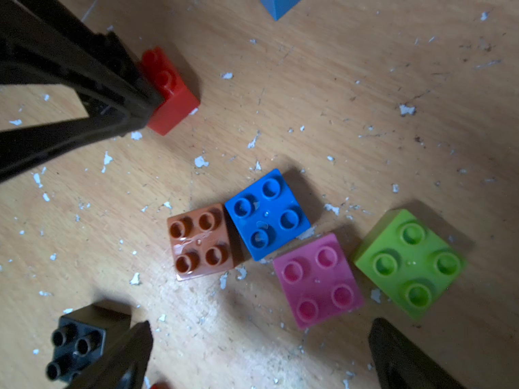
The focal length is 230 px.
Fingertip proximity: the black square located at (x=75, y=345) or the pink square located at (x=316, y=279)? the pink square
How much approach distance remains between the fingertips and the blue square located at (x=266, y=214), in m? around 0.033 m
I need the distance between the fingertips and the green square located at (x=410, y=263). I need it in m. around 0.070 m
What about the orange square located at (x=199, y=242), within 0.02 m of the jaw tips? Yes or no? no
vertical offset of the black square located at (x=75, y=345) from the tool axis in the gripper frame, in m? down 0.028 m
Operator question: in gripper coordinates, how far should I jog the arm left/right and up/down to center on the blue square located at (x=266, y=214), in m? right 0.005 m, up 0.034 m
